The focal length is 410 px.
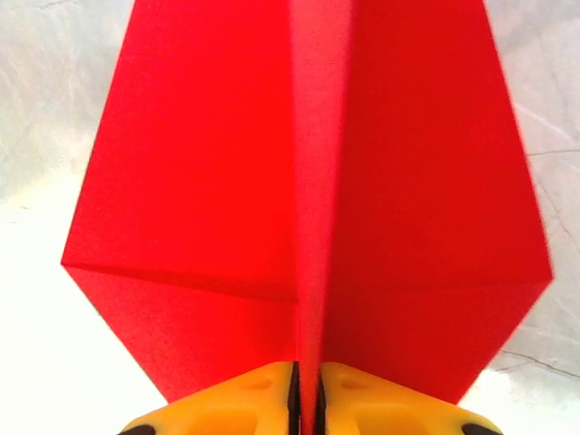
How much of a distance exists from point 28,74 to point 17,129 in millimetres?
16

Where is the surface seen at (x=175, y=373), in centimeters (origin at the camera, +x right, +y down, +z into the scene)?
(-2.7, 3.7, 9.6)

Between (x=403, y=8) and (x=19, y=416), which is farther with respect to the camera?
(x=19, y=416)

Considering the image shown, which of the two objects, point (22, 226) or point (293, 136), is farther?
point (22, 226)

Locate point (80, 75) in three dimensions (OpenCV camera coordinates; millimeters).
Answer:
(-55, -37, 109)

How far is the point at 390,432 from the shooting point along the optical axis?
7.0 cm

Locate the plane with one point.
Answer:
(315, 186)

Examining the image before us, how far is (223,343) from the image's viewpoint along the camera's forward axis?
9.2 centimetres

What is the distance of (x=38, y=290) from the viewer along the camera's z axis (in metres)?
0.131

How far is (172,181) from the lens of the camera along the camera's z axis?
9.0cm

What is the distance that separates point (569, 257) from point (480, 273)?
2.0cm

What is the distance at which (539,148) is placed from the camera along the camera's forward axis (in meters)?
0.080

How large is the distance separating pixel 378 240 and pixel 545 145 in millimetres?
38

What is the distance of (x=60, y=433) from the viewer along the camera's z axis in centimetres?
14.3

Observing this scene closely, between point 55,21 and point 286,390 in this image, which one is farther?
point 55,21

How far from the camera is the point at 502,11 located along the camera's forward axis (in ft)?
0.253

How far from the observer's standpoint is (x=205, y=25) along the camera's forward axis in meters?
0.087

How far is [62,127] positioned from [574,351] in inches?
5.49
